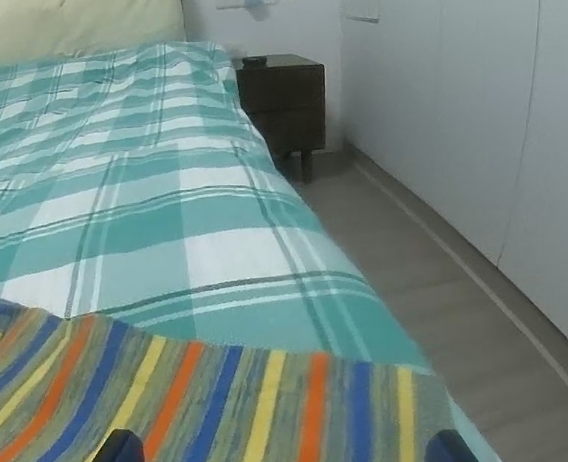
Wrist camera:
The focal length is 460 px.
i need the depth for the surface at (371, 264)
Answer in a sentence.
Along the camera's viewing axis, the surface at (371, 264) is 1.215 meters out.
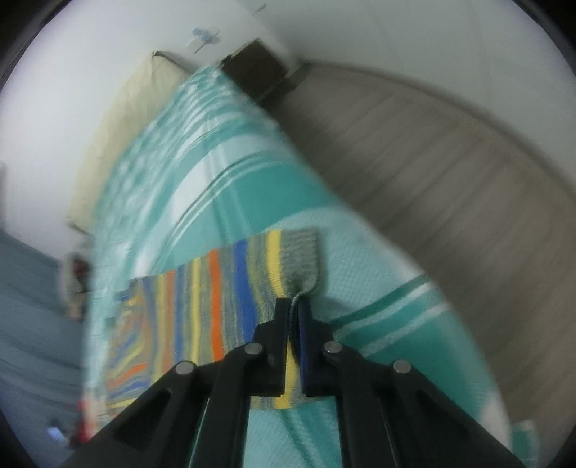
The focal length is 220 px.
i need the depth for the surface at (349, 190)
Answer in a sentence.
Along the camera's viewing axis, the surface at (349, 190) is 0.689 meters out.
